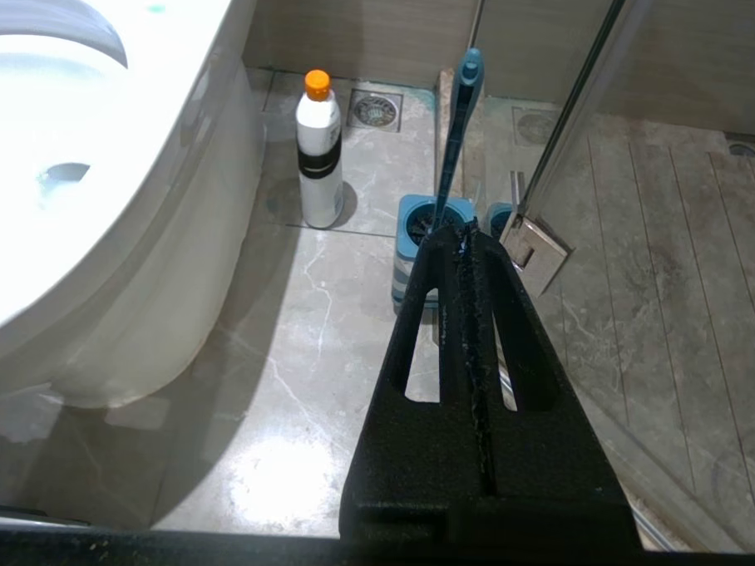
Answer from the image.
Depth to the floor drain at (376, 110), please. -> 100.9 cm
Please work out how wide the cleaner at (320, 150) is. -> 6.2 cm
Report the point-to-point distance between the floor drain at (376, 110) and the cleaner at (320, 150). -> 32.0 cm
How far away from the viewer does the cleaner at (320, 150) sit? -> 72.6 cm
